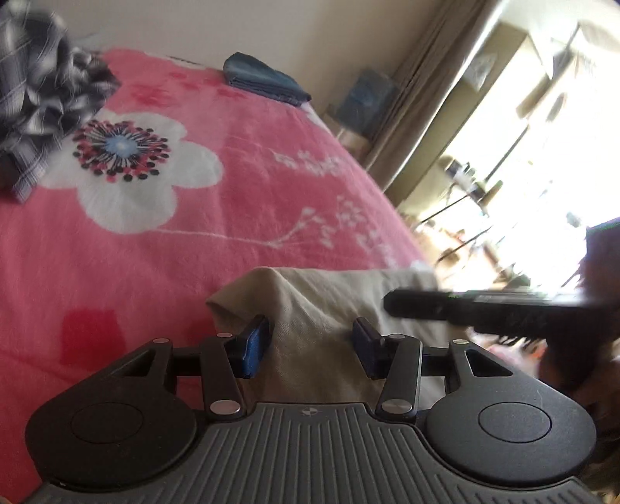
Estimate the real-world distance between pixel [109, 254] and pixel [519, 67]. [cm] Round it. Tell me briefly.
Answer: Best guess: 225 cm.
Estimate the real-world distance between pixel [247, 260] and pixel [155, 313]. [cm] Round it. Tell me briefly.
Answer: Best guess: 10 cm.
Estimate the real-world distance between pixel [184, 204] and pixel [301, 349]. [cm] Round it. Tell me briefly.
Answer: Best guess: 19 cm.
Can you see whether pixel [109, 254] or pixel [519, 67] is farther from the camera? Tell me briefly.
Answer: Pixel [519, 67], by depth.
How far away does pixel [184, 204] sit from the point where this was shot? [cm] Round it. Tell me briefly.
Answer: About 26 cm.
